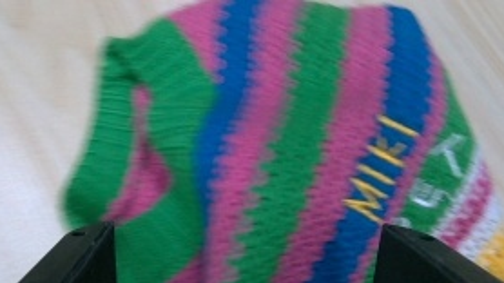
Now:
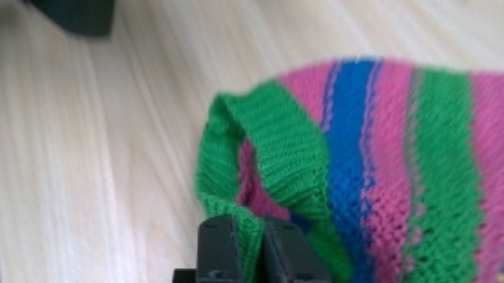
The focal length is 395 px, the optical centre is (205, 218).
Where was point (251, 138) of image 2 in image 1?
moved
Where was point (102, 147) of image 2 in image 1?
out of view
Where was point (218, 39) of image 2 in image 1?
out of view
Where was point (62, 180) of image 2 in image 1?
out of view
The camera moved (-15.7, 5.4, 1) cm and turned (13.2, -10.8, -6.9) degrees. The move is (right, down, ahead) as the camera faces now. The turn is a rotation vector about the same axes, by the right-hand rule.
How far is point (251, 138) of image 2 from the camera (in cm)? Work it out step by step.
Match in image 1: it moved, so can't triangulate
Depth by eye ≈ 12.9 cm
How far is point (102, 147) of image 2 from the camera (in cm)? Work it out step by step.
Match in image 1: out of view, so can't triangulate
Depth by eye ≈ 18.4 cm
